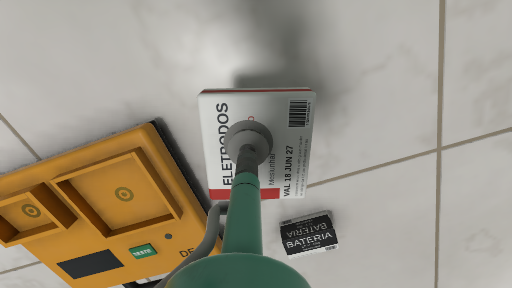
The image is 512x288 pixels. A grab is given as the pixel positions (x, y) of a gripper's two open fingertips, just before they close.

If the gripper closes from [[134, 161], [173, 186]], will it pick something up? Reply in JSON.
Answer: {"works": false, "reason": "slips"}

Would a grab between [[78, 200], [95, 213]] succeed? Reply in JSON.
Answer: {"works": false, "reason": "too_narrow"}

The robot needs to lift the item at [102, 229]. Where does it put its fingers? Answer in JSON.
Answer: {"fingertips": [[84, 151], [104, 176]]}

